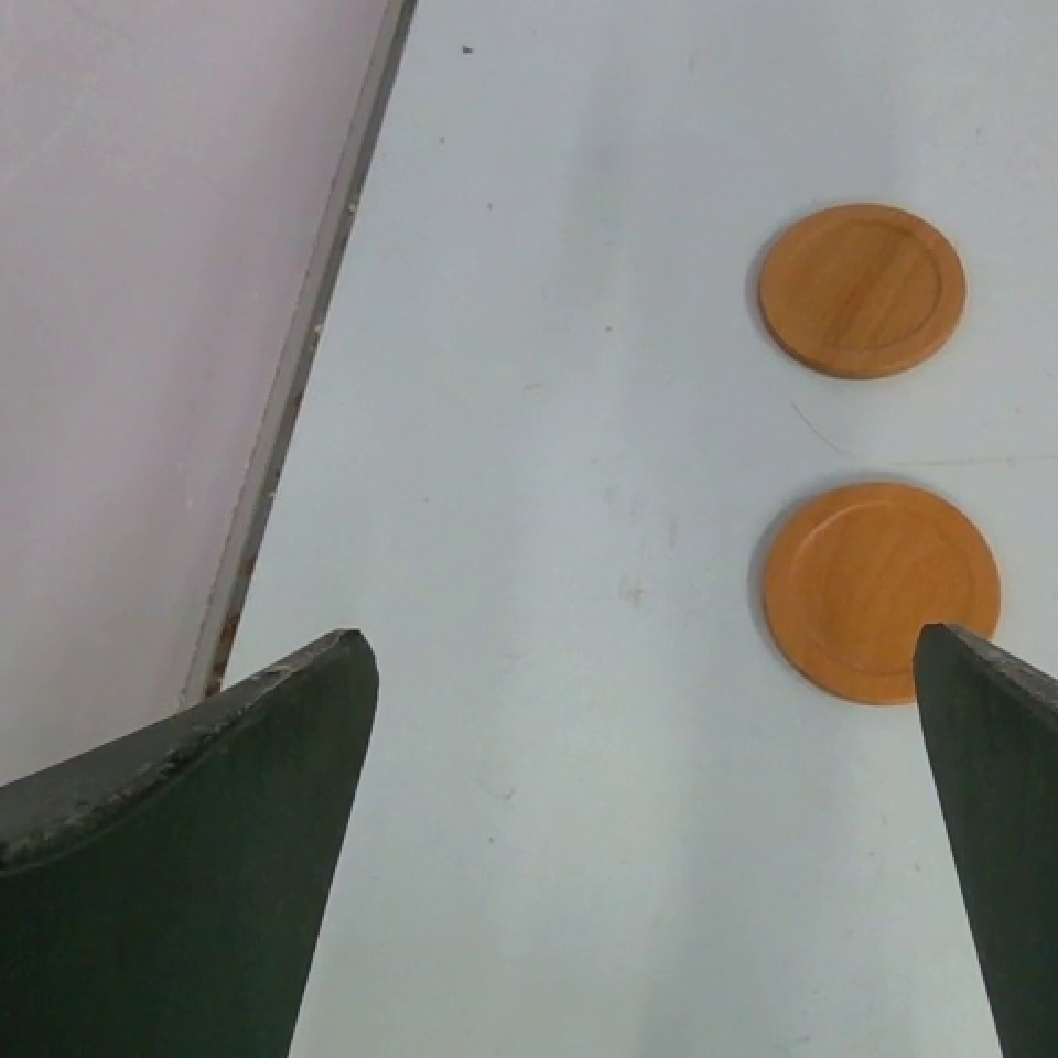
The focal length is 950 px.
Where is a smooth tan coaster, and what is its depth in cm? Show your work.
Location: (860, 274)
Endpoints: (759, 292), (964, 292)
Apparent span = 964 - 759 = 205 px
Real span ≈ 8.9 cm
Distance = focal length * real span / apparent span = 950 * 8.9 / 205 = 41.2 cm
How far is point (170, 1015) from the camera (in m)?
0.087
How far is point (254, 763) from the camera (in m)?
0.105
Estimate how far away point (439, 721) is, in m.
0.378
